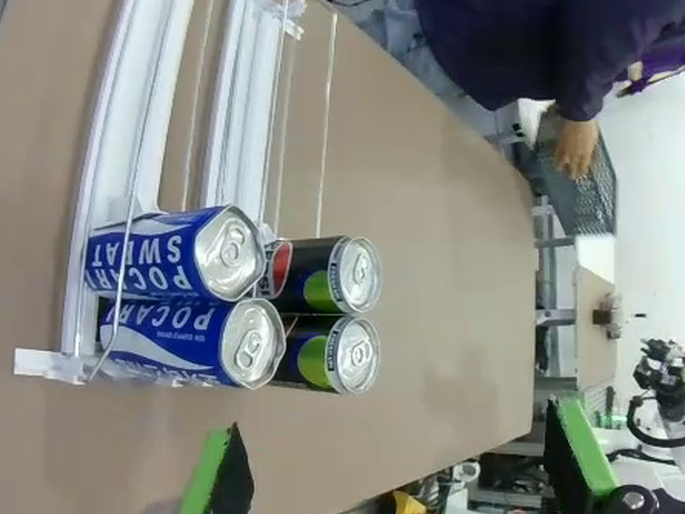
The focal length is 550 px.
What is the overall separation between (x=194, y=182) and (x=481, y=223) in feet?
2.145

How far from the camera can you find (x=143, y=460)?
0.396 m

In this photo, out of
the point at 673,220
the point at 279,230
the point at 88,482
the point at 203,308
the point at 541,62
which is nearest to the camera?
the point at 203,308

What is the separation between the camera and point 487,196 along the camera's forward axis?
101.9cm

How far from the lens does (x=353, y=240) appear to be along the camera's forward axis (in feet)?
1.284

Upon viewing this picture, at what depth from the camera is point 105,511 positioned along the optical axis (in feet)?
1.185

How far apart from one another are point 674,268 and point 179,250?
14.645 feet

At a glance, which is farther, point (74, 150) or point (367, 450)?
point (367, 450)

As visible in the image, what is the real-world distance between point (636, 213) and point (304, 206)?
4254mm

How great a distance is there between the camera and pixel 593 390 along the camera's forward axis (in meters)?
2.646

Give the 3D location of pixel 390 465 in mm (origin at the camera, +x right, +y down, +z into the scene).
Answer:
(60, 272, 690)

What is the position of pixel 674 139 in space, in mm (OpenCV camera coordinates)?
(2709, -991, 3935)

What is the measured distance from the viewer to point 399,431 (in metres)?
0.714

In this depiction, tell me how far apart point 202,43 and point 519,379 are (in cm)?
94.7

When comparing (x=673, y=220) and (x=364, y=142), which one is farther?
(x=673, y=220)

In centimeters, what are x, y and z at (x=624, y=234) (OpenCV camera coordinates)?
(228.0, -19.3, 411.7)

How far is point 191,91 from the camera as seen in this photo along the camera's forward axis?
0.457 m

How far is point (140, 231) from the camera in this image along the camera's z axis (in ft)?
1.062

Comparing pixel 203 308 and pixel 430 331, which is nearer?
pixel 203 308

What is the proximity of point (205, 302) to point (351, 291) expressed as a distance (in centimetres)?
11.3

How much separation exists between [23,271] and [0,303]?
27 mm

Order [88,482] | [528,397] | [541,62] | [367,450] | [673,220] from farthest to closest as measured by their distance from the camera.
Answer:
[673,220]
[528,397]
[541,62]
[367,450]
[88,482]

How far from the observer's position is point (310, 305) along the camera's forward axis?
1.277 feet
